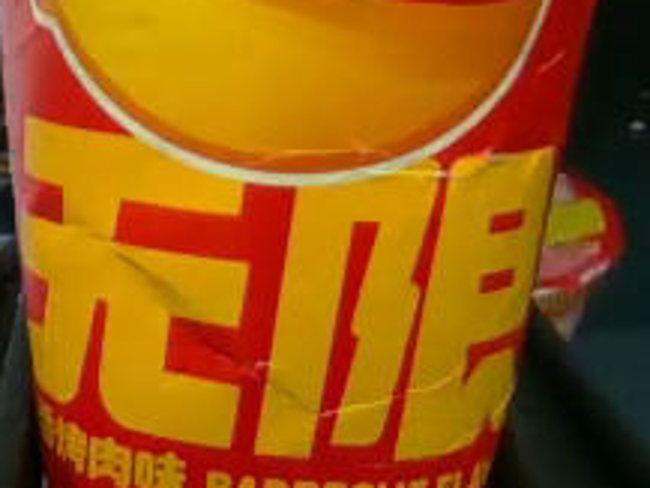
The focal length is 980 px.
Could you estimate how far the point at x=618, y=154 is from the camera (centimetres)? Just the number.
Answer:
64.5
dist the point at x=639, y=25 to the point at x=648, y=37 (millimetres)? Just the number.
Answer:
10
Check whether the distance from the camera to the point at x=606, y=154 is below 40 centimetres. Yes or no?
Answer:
No.
